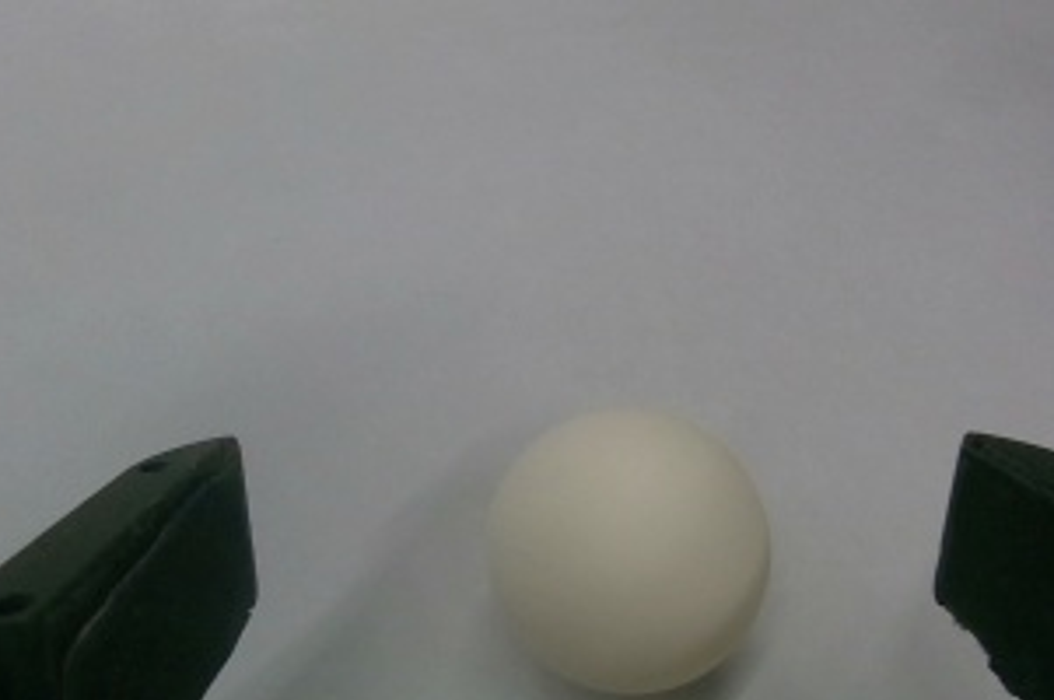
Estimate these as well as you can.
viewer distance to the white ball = 95 mm
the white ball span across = 38 mm
